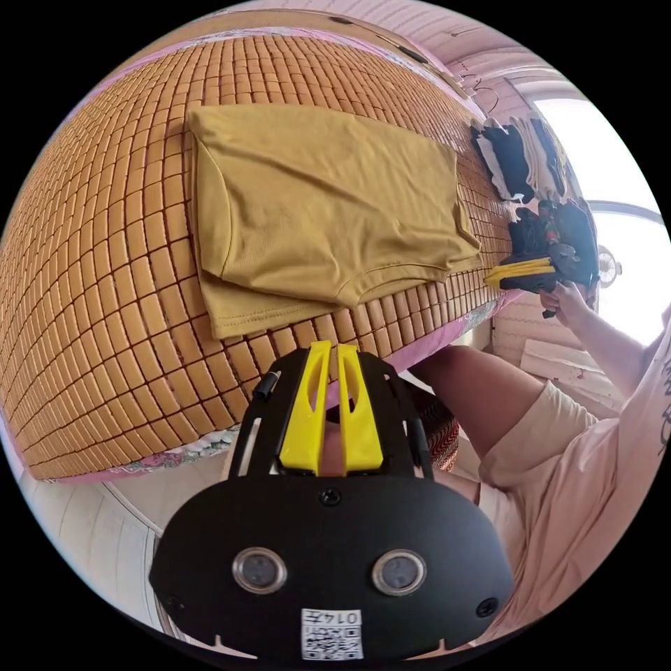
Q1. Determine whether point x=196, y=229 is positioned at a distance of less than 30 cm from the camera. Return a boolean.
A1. True

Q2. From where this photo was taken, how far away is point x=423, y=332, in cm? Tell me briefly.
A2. About 31.0 cm from the camera.

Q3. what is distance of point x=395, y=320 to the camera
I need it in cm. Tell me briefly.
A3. Around 28.1 cm.

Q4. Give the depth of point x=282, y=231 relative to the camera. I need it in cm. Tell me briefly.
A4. 19.1 cm or so.

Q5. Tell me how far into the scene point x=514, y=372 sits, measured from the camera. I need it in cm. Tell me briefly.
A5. Roughly 33.0 cm from the viewpoint.

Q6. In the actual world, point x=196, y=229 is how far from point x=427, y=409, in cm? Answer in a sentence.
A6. I'd say 61.2 cm.

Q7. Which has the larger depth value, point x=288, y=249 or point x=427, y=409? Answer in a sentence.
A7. I think point x=427, y=409.

